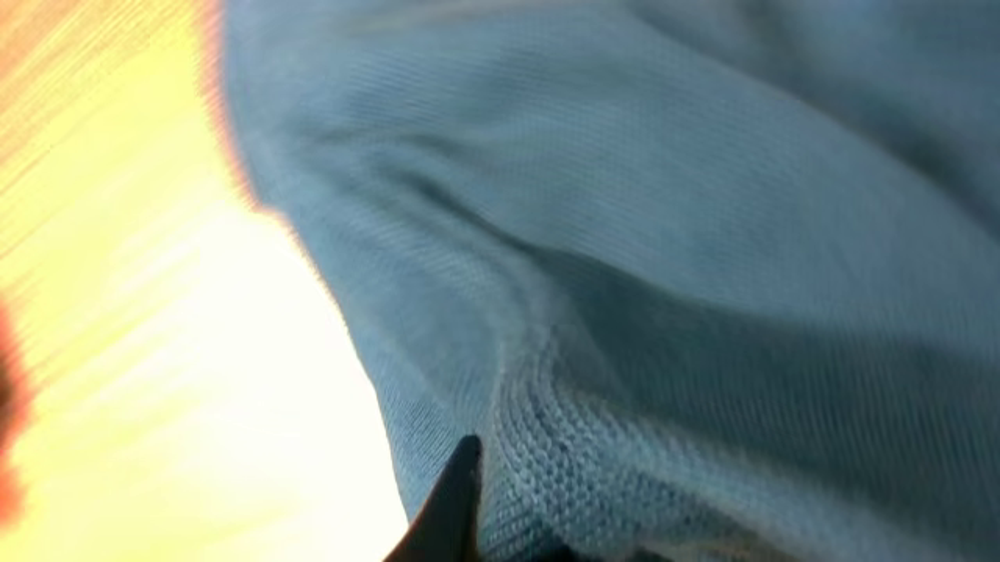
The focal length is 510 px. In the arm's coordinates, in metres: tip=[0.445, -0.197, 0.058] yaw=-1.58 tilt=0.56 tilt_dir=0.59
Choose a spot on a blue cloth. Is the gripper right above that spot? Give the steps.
Blue cloth: pixel (636, 202)
Spot straight below the gripper: (564, 394)
Gap right in the picture ≈ 0.020 m
Gap up in the picture ≈ 0.057 m
Picture right, in the arm's axes = (cos(yaw), sin(yaw)) = (cos(-1.58), sin(-1.58)) = (-0.009, -1.000)
Picture up, in the arm's axes = (-sin(yaw), cos(yaw)) = (1.000, -0.009)
Move = gap right × picture right + gap up × picture up = 0.020 × (-0.009, -1.000) + 0.057 × (1.000, -0.009) = (0.057, -0.021) m
New position = tip + move = (0.445, -0.197) + (0.057, -0.021) = (0.502, -0.218) m
Distance to move = √(0.057² + (-0.021)²) = 0.061 m
Lined up (within 0.02 m)? 0.061 ≥ 0.02, so no
